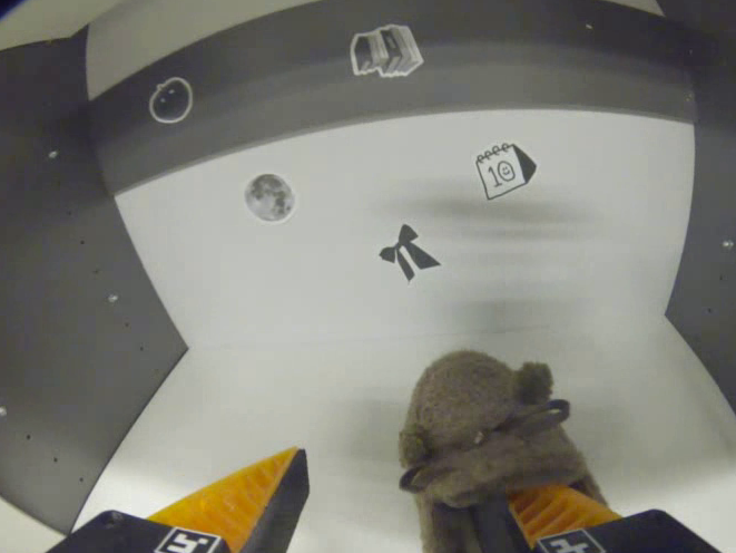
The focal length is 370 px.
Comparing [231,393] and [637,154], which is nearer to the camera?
[637,154]

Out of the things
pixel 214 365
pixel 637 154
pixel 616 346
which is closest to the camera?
pixel 637 154

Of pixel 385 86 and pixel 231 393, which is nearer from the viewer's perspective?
pixel 385 86

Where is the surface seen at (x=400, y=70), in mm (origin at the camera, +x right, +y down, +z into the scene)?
(20, -158, 200)

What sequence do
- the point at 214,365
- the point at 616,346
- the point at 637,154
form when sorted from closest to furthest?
the point at 637,154, the point at 616,346, the point at 214,365

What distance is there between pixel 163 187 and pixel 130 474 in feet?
0.88

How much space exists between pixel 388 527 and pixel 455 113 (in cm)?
29.9

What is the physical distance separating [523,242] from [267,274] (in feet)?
0.69

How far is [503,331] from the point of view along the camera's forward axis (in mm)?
296

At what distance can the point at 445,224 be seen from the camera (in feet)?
0.85

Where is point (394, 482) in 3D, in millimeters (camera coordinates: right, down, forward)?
(16, 143, 184)

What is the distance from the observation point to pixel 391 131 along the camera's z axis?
225 millimetres

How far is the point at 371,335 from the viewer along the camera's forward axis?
1.028 ft

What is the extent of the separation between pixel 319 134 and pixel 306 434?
243mm

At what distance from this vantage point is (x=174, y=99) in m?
0.21

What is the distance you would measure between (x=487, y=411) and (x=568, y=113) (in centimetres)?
22.9

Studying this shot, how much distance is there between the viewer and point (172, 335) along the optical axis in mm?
319

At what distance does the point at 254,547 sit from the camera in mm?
66

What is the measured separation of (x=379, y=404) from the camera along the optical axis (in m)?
0.25

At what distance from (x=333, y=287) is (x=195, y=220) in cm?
13.4

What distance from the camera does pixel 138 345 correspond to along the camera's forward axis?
272mm

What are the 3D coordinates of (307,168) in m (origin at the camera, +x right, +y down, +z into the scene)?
(-0.044, -0.089, 0.244)
